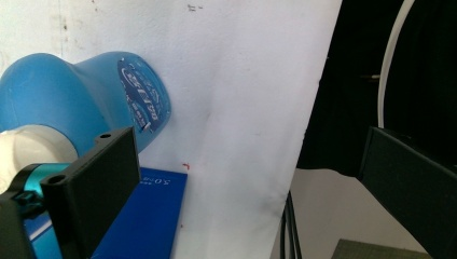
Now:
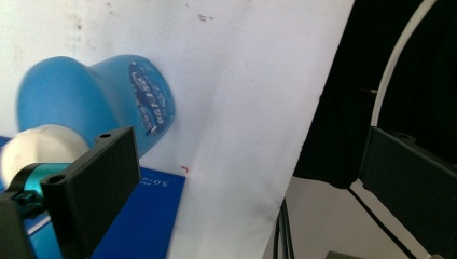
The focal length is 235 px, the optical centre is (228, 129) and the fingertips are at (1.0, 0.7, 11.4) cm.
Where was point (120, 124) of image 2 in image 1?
[109, 122]
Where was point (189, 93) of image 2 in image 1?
[184, 87]
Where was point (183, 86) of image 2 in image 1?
[178, 81]
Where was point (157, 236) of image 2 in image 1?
[160, 236]
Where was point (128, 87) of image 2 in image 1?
[118, 84]
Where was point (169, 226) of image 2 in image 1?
[173, 225]
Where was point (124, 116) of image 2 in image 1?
[113, 113]
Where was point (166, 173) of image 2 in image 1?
[167, 171]
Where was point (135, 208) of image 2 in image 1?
[136, 209]
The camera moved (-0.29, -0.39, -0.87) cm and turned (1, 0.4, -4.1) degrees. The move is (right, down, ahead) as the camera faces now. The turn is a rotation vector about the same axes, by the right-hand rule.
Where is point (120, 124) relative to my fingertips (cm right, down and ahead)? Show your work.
In image 1: (109, 122)
Lens distortion: small
With the camera's turn undone = (109, 122) rotated by (-1, -0.4, 4.1) degrees = (108, 118)
Parallax in x = 108 - 120 = -12 px
Pixels from centre = 108 - 228 = -120 px
Depth = (focal length * move right - pixels from centre * move ahead) / parallax = (235 * (-0.29) - (-120) * (-0.87)) / (-12) = (-68.15 - 104.4) / (-12) = -172.55 / (-12) = 14.4 cm
Right of the camera = (x - centre x) * depth / focal length = (120 - 228) * 14.4 / 235 = -6.6 cm
Down from the camera = (y - centre y) * depth / focal length = (124 - 129) * 14.4 / 235 = -0.3 cm
From the fingertips = (right, down, depth) - fingertips = (-6.6, -0.3, 14.4) - (1.0, 0.7, 11.4) = (-7.6, -1.0, 3.0) cm
Is that point where the fingertips would close? no
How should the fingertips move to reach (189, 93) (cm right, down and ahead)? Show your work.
In image 1: (184, 87)
Lens distortion: small
With the camera's turn undone = (184, 87) rotated by (-1, -0.4, 4.1) degrees = (185, 88)
Parallax in y = 88 - 93 = -5 px, too small to triangulate
Depth by eye ~ 28.9 cm
Right of the camera = (x - centre x) * depth / focal length = (189 - 228) * 28.9 / 235 = -4.8 cm
Down from the camera = (y - centre y) * depth / focal length = (93 - 129) * 28.9 / 235 = -4.4 cm
From the fingertips = (right, down, depth) - fingertips = (-4.8, -4.4, 28.9) - (1.0, 0.7, 11.4) = (-5.8, -5.1, 17.5) cm
Is that point where the fingertips would close? no
